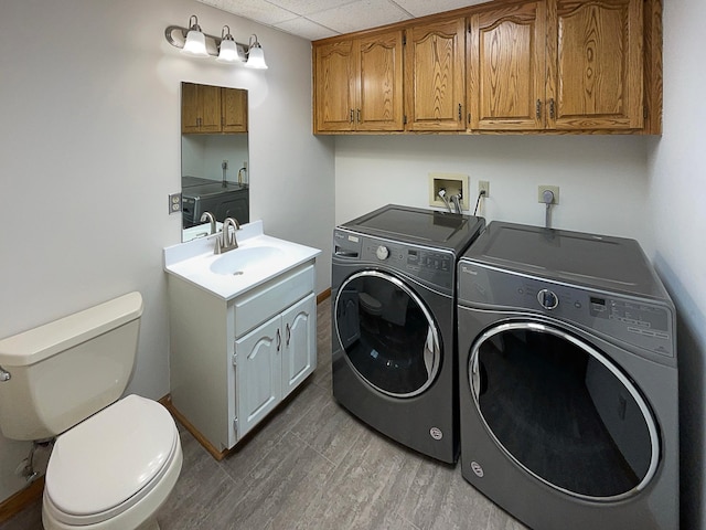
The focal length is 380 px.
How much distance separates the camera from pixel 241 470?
1.77 metres

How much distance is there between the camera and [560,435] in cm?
132

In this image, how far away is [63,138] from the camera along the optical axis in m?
1.52

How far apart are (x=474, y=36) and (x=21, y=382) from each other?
101 inches

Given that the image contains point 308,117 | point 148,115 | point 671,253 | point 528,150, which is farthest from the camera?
point 308,117

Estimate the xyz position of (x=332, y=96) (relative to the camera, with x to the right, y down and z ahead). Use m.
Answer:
(-0.15, -1.22, 2.73)

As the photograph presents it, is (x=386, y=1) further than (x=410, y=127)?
No

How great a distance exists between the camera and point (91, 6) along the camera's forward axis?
154 centimetres

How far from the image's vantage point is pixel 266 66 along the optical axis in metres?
2.24

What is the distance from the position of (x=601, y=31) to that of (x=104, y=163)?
2.30 metres

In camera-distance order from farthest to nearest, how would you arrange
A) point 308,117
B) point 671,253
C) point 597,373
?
point 308,117 → point 671,253 → point 597,373

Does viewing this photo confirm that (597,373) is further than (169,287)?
No

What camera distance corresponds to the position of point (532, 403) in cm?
136

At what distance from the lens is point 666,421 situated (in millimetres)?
1124

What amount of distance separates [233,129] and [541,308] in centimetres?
192

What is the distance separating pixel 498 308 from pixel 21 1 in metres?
2.05

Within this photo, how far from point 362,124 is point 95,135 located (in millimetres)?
1579

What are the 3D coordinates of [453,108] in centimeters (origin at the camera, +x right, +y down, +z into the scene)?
(58, -90, 216)

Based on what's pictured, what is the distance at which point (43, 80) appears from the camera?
144cm

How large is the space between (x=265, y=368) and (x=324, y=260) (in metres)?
1.55

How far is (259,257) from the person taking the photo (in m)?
2.29

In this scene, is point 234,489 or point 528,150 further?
point 528,150

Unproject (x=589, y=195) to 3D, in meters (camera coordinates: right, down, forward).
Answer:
(1.30, -0.38, 2.07)
